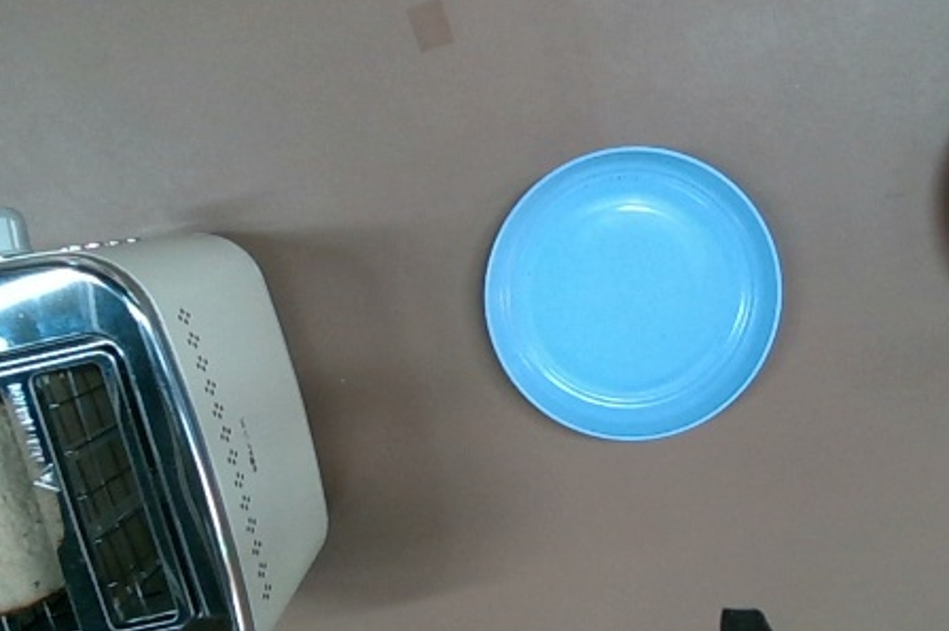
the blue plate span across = 0.199 m
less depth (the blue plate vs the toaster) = the toaster
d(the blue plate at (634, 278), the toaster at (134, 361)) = 0.315 m
